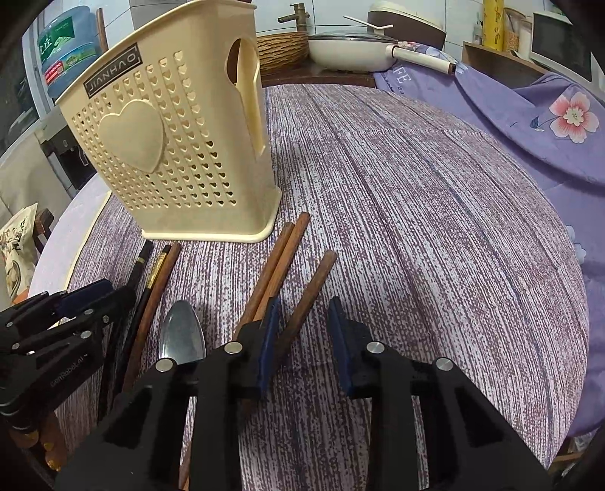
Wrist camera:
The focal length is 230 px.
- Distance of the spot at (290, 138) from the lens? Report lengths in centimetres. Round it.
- 27 cm
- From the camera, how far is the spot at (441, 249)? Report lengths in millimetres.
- 146 mm
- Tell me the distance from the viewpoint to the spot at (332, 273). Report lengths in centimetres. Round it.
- 14 cm
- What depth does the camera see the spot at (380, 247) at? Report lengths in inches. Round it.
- 6 in
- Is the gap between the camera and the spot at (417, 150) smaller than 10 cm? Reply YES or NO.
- NO
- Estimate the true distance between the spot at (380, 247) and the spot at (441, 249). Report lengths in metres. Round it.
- 0.05 m
